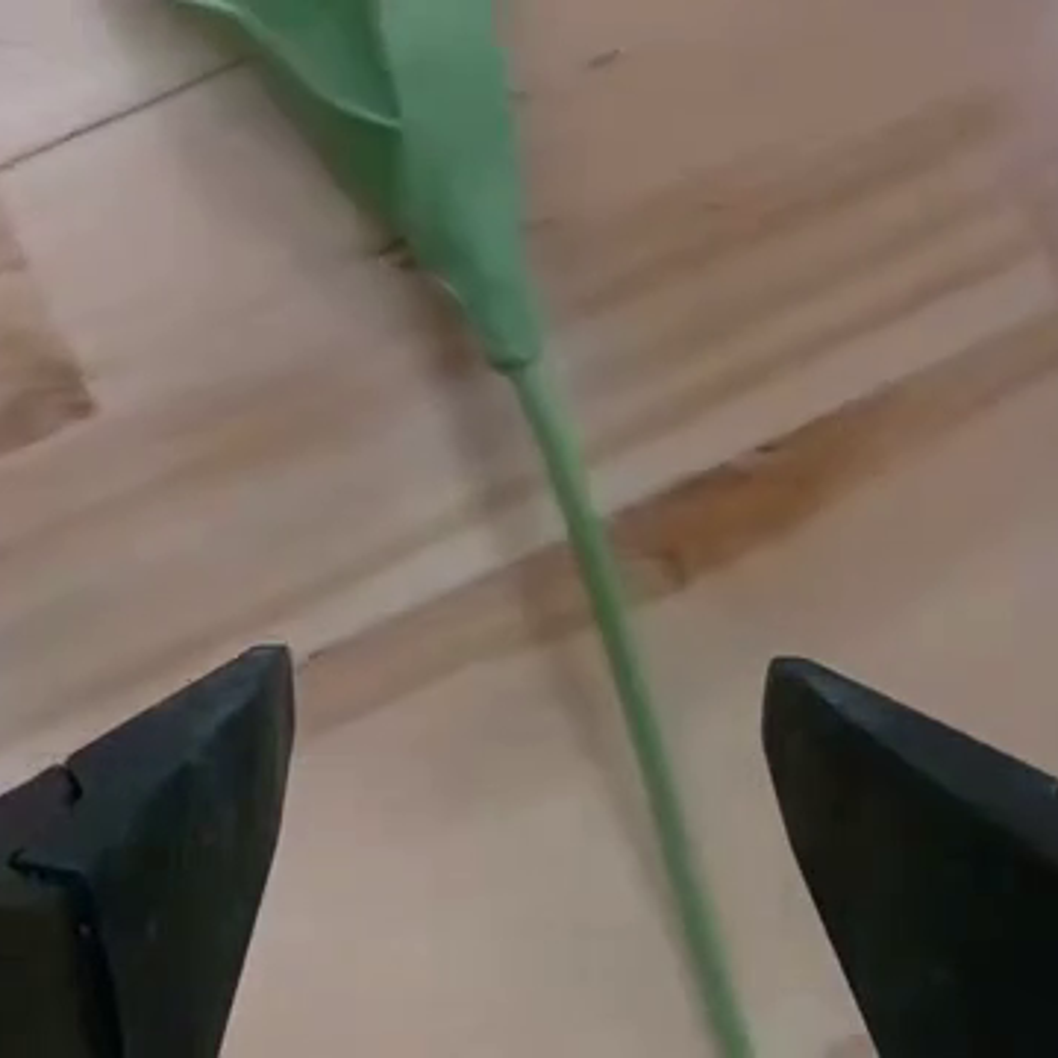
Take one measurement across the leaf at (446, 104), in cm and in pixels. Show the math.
Real size ≈ 2.9 cm
Edges: (350, 187), (504, 55)
Size in the image = sqrt((504 - 350)^2 + (187 - 55)^2) = 203 px
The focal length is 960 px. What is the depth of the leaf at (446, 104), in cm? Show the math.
Depth = focal length * real size / size in the image = 960 * 2.9 / 203 = 13.7 cm
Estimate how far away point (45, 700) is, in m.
0.137
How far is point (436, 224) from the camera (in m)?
0.136
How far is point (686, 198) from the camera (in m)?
0.150
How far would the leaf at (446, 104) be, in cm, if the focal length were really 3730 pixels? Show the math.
Depth = focal length * real size / size in the image = 3730 * 2.9 / 203 = 53.3 cm
